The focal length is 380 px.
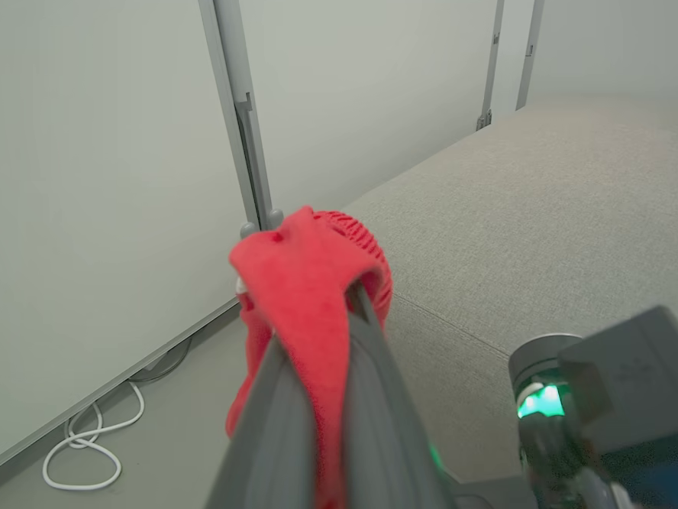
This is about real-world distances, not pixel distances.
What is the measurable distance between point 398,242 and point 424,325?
4.86 inches

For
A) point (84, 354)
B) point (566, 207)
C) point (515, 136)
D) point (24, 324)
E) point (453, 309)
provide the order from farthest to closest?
point (515, 136) → point (84, 354) → point (24, 324) → point (566, 207) → point (453, 309)

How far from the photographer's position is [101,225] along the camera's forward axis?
23.00 inches

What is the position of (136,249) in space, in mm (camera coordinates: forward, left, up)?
(641, 351, 9)

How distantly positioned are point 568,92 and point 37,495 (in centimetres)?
161.3

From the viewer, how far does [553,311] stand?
375 mm

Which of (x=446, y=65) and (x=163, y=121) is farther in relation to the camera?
(x=446, y=65)

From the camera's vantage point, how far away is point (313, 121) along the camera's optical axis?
81.7 cm

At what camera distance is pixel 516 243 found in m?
0.456

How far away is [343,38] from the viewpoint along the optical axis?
2.560 ft

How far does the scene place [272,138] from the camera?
761mm

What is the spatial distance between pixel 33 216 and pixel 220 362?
17.79 inches

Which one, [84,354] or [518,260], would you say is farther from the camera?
[84,354]

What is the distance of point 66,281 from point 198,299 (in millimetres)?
253

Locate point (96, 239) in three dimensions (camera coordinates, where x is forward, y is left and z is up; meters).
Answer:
(0.587, 0.387, 0.024)

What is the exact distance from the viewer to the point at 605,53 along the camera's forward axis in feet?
3.306

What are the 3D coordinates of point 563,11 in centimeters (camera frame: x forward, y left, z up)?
(103.1, -65.3, 70.5)

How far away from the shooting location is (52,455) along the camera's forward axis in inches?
25.92

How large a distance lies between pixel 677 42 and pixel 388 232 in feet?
3.301

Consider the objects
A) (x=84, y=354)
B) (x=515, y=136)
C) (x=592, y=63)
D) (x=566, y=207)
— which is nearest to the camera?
(x=566, y=207)

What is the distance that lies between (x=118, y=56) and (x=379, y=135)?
63.9 cm

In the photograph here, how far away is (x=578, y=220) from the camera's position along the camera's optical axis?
0.477 meters

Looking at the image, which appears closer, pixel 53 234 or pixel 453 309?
pixel 453 309
